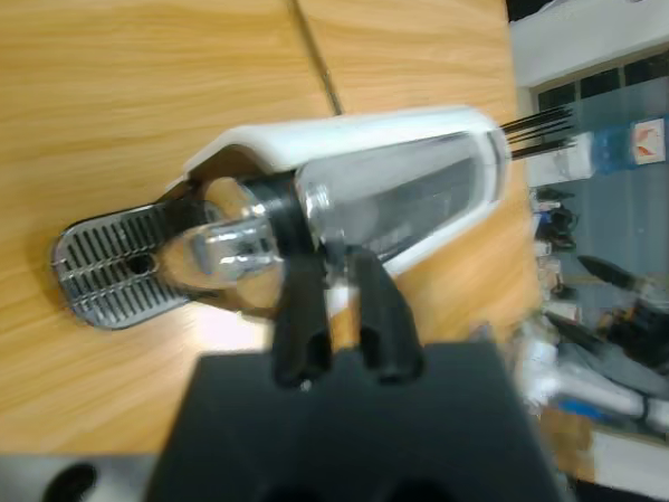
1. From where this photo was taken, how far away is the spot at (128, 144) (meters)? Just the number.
0.280
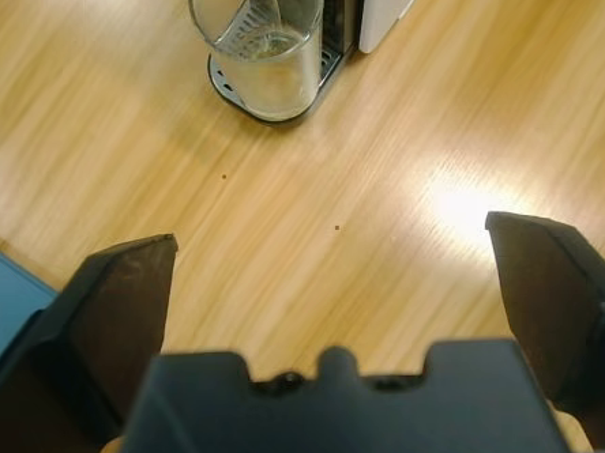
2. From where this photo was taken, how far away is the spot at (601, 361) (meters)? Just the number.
0.071
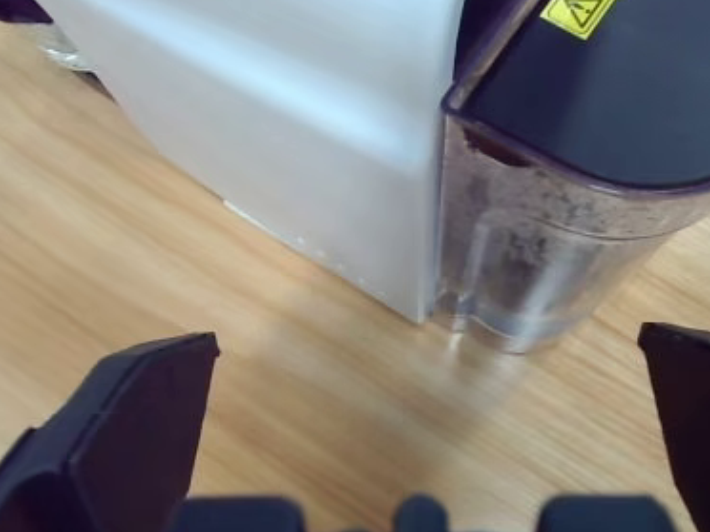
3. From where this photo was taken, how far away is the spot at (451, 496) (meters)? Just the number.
0.253
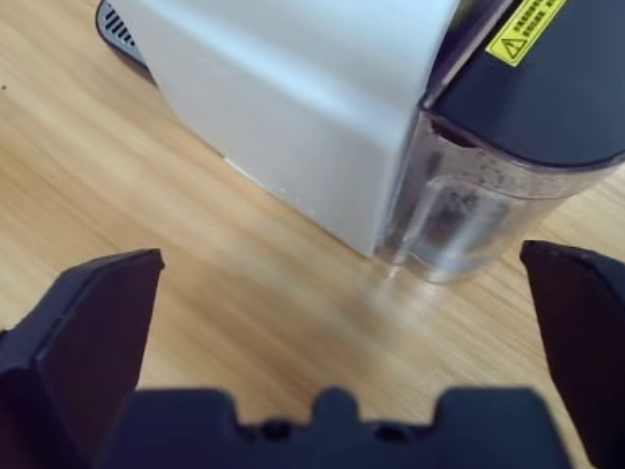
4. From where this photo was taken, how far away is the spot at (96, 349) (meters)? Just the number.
0.090
